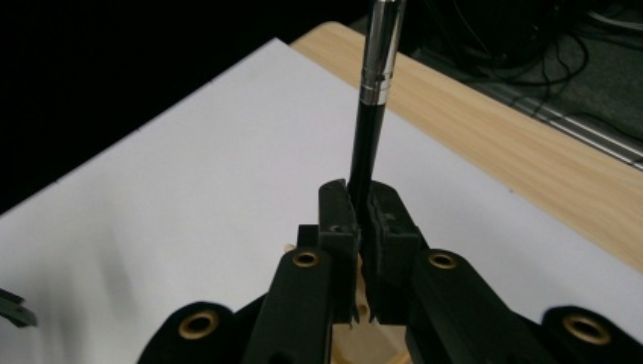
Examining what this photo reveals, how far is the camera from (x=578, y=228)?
27.5cm

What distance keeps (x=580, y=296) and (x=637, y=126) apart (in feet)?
4.37

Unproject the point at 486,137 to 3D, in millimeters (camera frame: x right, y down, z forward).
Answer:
(177, -49, 349)

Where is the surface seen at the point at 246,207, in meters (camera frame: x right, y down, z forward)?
(-0.076, 0.025, 0.339)

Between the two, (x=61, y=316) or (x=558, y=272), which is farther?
(x=61, y=316)

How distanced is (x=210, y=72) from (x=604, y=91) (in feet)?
4.79

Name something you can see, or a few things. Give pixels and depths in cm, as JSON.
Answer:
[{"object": "black pen", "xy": [372, 114], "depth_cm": 8.1}]

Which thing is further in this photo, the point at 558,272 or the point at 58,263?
the point at 58,263

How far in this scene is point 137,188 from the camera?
39.7 centimetres

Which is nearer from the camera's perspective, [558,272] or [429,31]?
[558,272]

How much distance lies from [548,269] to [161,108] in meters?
0.56

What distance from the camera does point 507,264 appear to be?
0.820 ft

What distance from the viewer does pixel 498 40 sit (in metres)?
1.32

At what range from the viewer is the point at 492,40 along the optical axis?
1.33 meters

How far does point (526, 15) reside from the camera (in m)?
1.24

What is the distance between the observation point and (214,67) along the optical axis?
0.56 m

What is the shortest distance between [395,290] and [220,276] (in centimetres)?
25.7

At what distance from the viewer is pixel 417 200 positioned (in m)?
0.30
